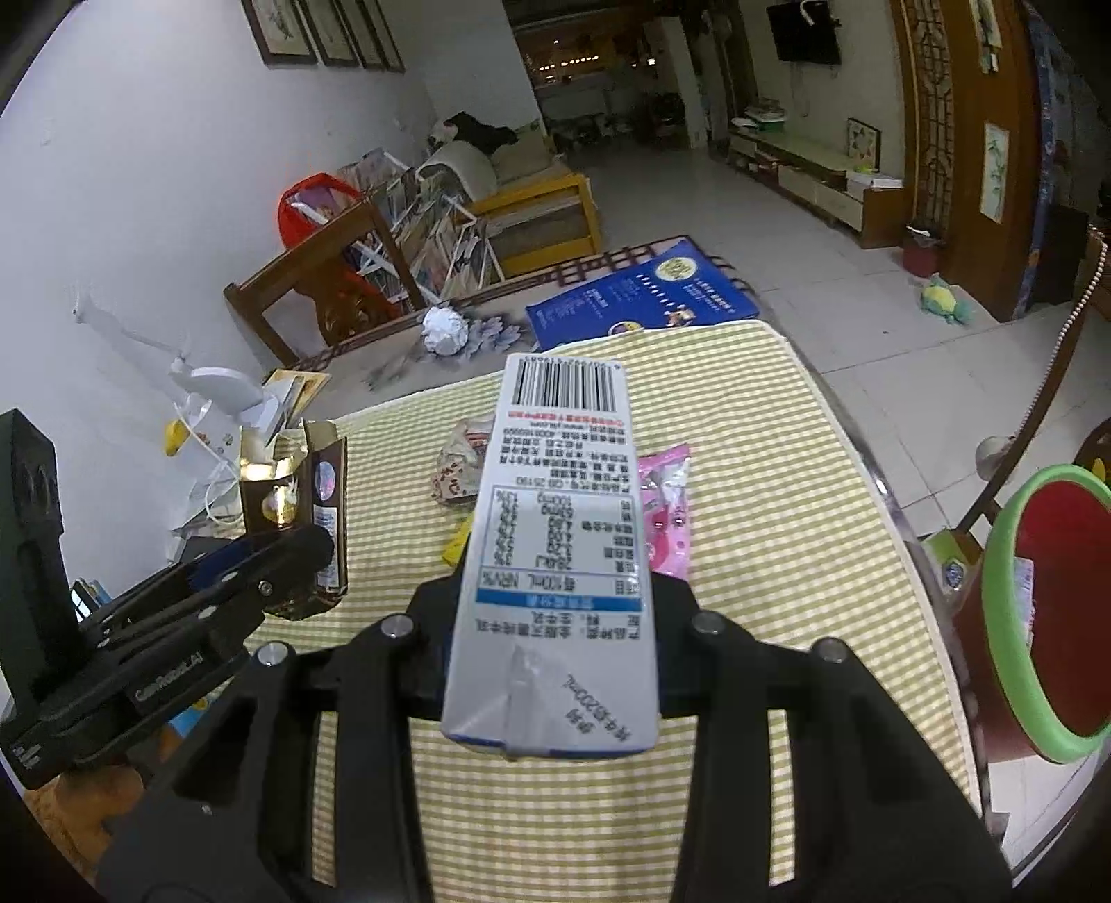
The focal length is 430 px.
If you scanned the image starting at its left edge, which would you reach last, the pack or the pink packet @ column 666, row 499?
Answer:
The pink packet
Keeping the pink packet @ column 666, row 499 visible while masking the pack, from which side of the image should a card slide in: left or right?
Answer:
Left
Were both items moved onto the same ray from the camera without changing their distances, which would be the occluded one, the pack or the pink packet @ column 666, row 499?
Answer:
The pink packet
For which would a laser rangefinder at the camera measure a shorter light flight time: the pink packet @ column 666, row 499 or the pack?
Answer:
The pack
